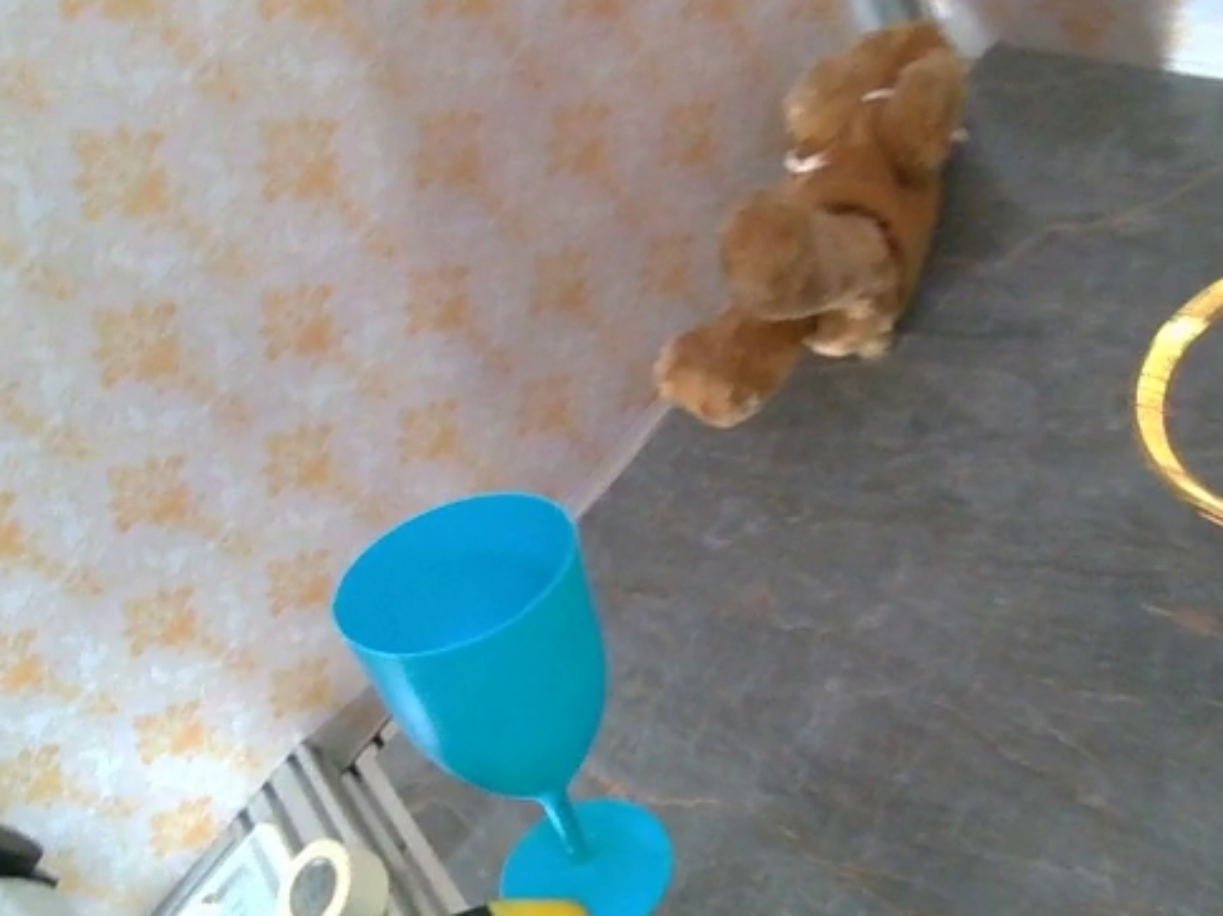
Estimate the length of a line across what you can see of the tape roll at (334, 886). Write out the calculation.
Actual span: about 7.2 cm
Opposite edges: (279, 899), (385, 868)
Apparent span = sqrt((385 - 279)^2 + (899 - 868)^2) = 110 px
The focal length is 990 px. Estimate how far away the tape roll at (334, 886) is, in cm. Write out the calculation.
Depth = focal length * actual span / apparent span = 990 * 7.2 / 110 = 64.8 cm
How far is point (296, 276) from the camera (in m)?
0.60
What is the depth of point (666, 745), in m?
0.60
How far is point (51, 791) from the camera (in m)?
0.67
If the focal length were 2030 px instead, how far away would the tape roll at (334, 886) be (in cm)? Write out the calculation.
Depth = focal length * actual span / apparent span = 2030 * 7.2 / 110 = 132.9 cm
